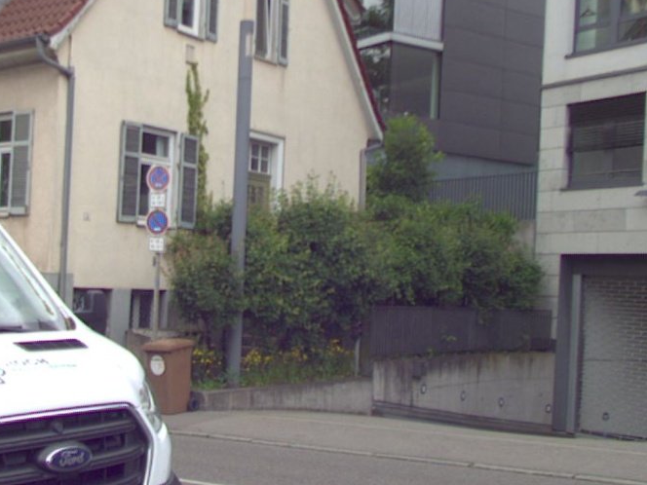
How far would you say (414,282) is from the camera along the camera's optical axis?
20.2 m

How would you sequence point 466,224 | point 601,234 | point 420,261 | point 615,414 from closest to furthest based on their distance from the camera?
1. point 420,261
2. point 466,224
3. point 601,234
4. point 615,414

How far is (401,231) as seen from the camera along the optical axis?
2048cm

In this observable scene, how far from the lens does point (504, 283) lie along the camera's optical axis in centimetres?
2367

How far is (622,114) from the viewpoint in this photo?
2346 centimetres

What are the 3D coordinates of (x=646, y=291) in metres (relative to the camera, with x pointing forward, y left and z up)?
(25.70, -7.87, -1.23)

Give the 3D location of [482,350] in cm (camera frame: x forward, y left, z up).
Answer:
(2280, -352, -239)

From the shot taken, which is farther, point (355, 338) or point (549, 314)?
point (549, 314)

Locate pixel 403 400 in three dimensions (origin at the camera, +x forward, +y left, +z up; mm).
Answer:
(19119, -1504, -2982)

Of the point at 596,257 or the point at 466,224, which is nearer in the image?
the point at 466,224

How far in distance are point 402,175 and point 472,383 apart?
23.9ft

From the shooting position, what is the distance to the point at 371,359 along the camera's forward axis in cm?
1853

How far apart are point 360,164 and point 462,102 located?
1183cm

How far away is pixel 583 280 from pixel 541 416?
3334 mm

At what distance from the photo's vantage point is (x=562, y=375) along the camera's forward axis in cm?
2444

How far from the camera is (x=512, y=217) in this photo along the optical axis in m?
24.4

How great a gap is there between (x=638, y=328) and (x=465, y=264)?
629 cm

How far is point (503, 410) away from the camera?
2290 centimetres

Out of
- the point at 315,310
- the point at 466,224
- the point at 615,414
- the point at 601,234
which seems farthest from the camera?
the point at 615,414

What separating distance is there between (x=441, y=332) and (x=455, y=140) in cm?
1578

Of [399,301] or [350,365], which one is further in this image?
[399,301]

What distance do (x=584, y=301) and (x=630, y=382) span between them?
102 inches

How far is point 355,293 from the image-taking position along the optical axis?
59.2 feet
